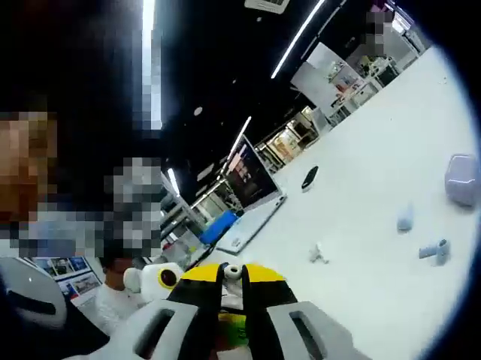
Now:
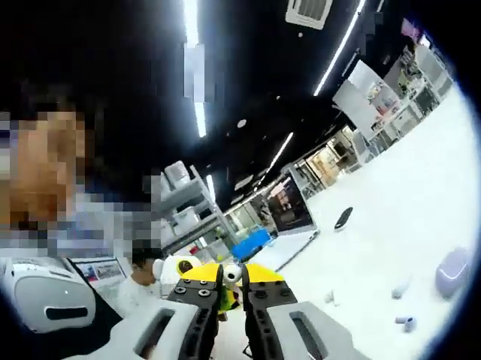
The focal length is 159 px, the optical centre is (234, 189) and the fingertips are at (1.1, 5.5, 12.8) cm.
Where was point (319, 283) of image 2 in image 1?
[296, 243]
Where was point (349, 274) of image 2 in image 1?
[331, 224]
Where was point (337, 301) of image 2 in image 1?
[325, 257]
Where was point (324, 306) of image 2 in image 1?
[309, 266]
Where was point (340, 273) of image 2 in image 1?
[320, 226]
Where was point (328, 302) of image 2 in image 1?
[313, 261]
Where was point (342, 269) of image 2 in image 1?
[321, 222]
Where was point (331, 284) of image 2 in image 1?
[311, 239]
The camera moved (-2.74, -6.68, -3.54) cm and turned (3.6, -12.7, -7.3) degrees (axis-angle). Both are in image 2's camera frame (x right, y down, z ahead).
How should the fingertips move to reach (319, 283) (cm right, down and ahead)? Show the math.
In image 1: (296, 243)
Lens distortion: too large to triangulate
Depth by eye ≈ 24.2 cm
Right of the camera ≈ 16.8 cm
Down from the camera ≈ 18.6 cm
From the fingertips = (right, down, depth) − fingertips = (16.8, 18.6, 24.2) − (1.1, 5.5, 12.8) = (15.7, 13.1, 11.4) cm
Would closing now pinch that exact spot? no
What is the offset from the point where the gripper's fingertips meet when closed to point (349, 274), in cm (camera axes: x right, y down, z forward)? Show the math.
In image 1: (331, 224)
Lens distortion: too large to triangulate
Depth by eye ≈ 19.6 cm
Right of the camera ≈ 20.3 cm
Down from the camera ≈ 15.0 cm
From the fingertips = (right, down, depth) − fingertips = (20.3, 15.0, 19.6) − (1.1, 5.5, 12.8) = (19.2, 9.5, 6.8) cm
Would closing now pinch that exact spot? no
